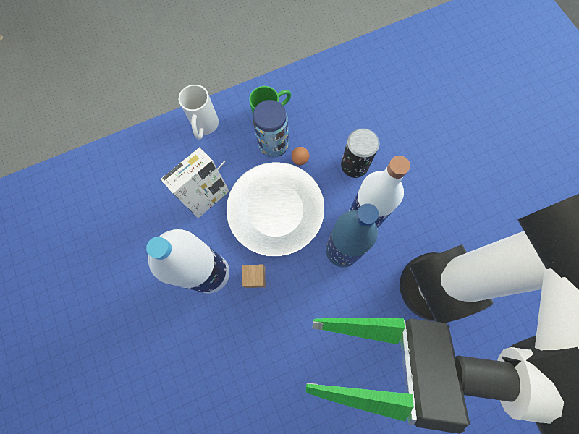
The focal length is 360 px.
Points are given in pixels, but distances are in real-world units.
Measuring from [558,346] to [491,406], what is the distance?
38.0cm

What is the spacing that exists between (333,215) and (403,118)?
0.305m

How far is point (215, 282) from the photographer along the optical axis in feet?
2.318

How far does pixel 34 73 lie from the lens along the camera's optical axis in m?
1.674

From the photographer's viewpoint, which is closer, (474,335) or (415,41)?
(474,335)

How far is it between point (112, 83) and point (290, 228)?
132.2cm

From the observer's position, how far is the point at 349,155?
75.8 cm

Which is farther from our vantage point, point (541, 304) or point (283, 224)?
point (283, 224)

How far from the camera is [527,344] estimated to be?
48.5 cm

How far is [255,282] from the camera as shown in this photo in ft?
2.458

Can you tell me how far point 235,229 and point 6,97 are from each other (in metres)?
1.544

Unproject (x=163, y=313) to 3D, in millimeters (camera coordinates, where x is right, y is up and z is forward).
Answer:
(-272, -208, 780)

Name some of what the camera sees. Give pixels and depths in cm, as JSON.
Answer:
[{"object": "can", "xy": [359, 152], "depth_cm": 73.7}, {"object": "bottle", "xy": [383, 189], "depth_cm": 59.6}]

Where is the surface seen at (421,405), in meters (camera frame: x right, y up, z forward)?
(0.152, -0.216, 0.416)

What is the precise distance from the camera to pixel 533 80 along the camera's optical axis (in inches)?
35.86

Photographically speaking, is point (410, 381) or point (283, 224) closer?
point (410, 381)

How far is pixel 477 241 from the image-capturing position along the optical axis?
2.645 ft

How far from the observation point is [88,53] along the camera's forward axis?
5.565 feet
